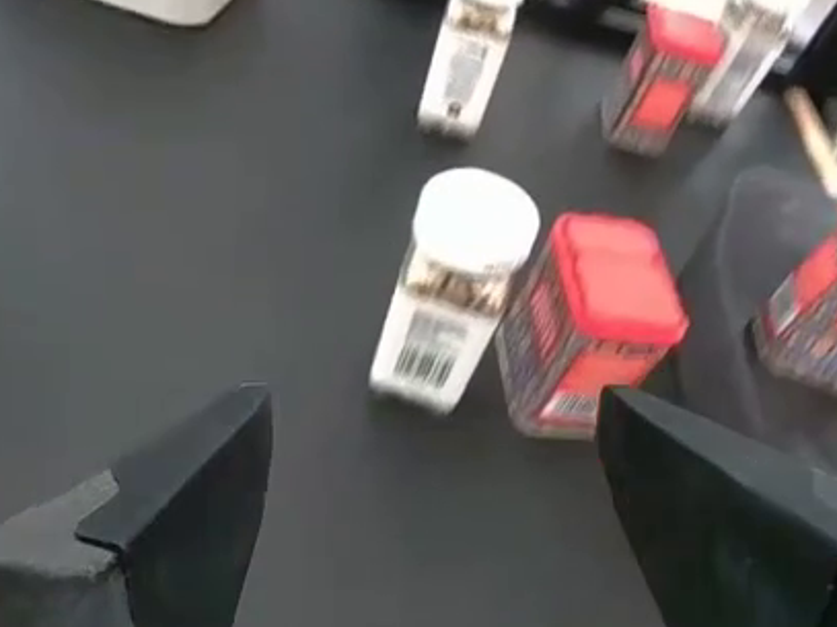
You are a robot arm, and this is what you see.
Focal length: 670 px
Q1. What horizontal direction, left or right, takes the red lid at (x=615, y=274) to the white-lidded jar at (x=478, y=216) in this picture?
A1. Left

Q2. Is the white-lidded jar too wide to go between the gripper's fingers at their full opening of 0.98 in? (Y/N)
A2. Y

